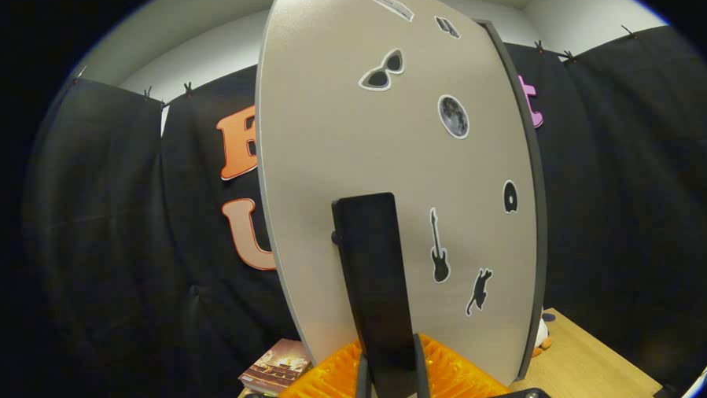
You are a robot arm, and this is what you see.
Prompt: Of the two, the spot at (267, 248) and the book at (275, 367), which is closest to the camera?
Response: the book at (275, 367)

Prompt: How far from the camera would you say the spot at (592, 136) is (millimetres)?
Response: 733 millimetres

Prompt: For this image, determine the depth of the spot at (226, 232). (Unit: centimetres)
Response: 87.0 centimetres

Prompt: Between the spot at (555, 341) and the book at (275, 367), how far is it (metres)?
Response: 0.810 metres

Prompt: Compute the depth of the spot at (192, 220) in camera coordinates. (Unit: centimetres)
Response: 85.5 centimetres

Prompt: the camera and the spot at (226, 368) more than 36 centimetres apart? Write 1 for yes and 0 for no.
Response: 1

